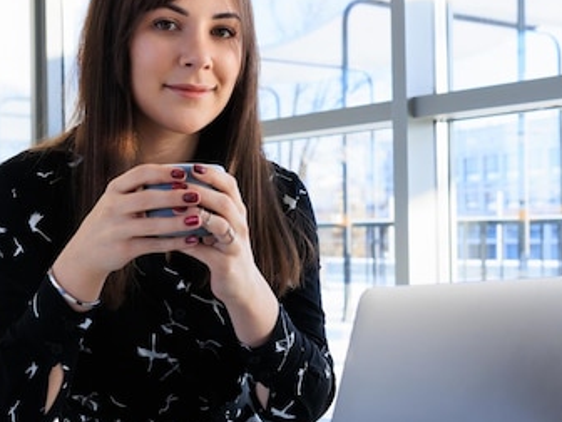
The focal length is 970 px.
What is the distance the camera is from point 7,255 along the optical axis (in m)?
1.32

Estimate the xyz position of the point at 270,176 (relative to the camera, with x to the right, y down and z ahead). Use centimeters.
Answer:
(-2, -5, 154)

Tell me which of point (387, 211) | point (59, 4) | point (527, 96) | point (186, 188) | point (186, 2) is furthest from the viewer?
point (59, 4)

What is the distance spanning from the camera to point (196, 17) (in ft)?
4.50

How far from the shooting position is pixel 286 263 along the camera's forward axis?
1.45m

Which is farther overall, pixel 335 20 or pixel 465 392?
pixel 335 20

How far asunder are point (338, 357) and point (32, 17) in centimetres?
231

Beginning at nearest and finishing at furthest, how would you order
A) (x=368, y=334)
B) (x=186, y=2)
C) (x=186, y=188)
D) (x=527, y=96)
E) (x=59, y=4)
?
(x=368, y=334) < (x=186, y=188) < (x=186, y=2) < (x=527, y=96) < (x=59, y=4)

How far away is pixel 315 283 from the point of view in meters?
1.52

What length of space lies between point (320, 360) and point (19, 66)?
3384 millimetres

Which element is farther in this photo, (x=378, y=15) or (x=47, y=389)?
(x=378, y=15)

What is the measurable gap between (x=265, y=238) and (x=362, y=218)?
1034mm

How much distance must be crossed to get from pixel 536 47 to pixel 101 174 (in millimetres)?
1057

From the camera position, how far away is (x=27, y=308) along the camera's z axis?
117 cm

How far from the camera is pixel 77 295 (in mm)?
1143

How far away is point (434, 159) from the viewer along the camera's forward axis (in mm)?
2237

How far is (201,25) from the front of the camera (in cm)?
137

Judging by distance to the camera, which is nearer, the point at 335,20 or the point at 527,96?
the point at 527,96

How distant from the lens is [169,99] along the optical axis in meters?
1.35

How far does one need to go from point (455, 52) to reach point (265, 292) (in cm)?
121

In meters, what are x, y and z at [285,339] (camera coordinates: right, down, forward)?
(0.01, 0.17, 1.27)

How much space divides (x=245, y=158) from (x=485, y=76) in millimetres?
862

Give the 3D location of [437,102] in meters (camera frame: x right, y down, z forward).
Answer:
(0.34, -0.24, 2.15)
